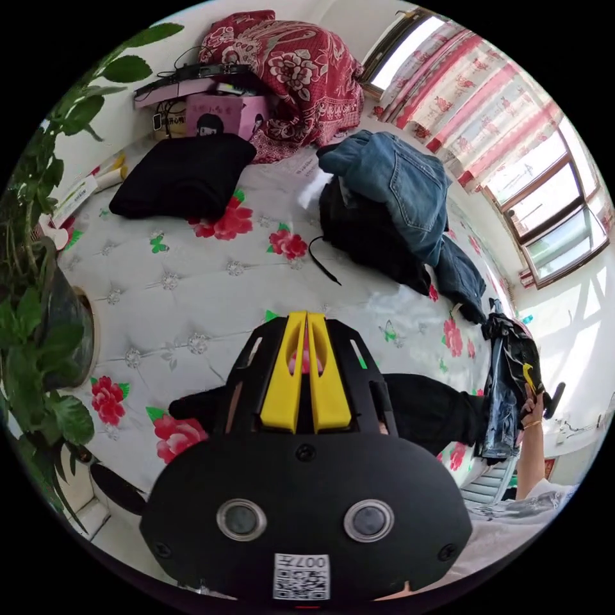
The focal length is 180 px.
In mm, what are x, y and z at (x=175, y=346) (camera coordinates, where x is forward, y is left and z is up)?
(204, 183, -46)

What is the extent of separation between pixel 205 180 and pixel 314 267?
239mm

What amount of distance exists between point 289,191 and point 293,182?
4.8 cm

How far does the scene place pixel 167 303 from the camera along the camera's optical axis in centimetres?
21.5

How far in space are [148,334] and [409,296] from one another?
1.725ft

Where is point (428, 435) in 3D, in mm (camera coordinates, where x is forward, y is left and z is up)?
(300, -271, -282)

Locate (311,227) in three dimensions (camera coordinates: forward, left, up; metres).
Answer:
(0.357, -0.004, 0.180)

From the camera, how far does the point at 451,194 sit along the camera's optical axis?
977mm

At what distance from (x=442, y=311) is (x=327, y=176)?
1.760 ft

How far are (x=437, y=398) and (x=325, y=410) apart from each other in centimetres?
43.8

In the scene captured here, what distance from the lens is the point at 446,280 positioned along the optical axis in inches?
18.08

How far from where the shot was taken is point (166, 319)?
209mm

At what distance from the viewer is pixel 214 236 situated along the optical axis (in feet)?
0.894

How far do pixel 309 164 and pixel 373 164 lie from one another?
1.186 feet

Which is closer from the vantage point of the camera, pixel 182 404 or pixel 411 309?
pixel 182 404

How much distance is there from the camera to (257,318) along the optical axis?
259 mm

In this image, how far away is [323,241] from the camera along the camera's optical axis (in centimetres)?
35.5

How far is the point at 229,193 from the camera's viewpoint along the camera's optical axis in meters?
0.272

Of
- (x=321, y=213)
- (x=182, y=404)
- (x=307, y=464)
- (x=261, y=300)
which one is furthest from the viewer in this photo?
(x=321, y=213)

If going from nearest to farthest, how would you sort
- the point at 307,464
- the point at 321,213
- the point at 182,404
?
the point at 307,464
the point at 182,404
the point at 321,213

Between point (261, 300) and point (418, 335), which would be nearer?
point (261, 300)

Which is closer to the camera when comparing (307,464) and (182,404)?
(307,464)

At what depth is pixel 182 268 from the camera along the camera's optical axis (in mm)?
237
